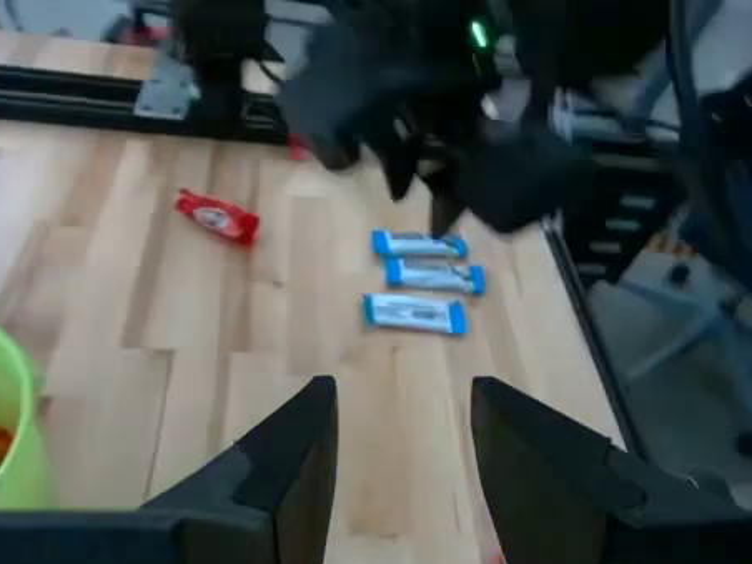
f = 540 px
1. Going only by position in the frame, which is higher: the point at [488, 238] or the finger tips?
the point at [488, 238]
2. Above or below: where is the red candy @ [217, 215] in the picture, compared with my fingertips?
above
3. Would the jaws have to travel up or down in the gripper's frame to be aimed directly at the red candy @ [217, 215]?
down
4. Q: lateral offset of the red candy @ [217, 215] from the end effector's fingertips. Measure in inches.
left 5.6 in
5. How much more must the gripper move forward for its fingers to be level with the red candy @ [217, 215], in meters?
0.404 m
